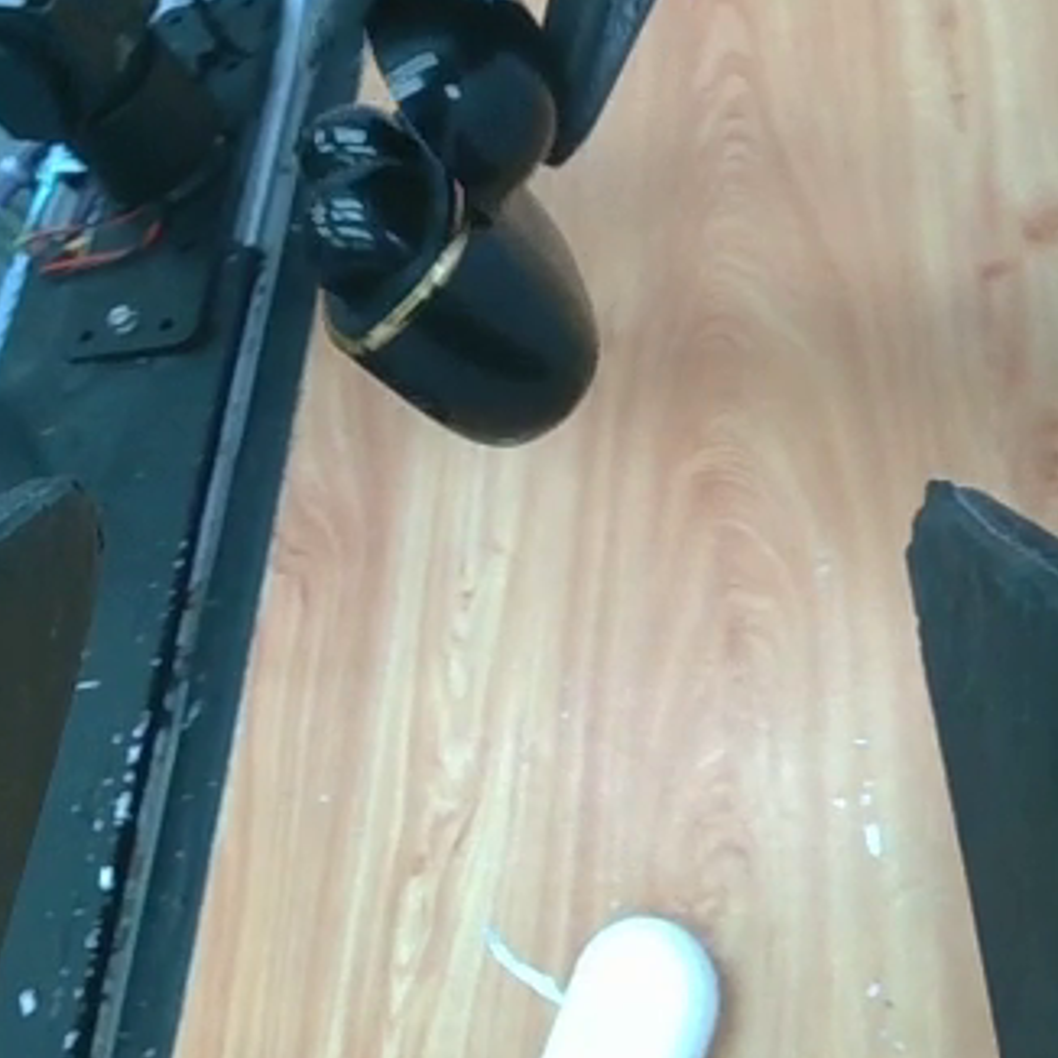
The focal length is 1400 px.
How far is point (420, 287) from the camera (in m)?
0.148
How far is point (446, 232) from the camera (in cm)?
14.7
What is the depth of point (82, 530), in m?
0.142
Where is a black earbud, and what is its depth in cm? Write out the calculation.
Position in the image: (459, 313)
Edge pixels: (296, 224), (526, 185)
Size in the image = √((526 − 296)² + (224 − 185)²) = 233 px
Physical size ≈ 2.5 cm
Depth = focal length × physical size / size in the image = 1400 × 2.5 / 233 = 15.0 cm
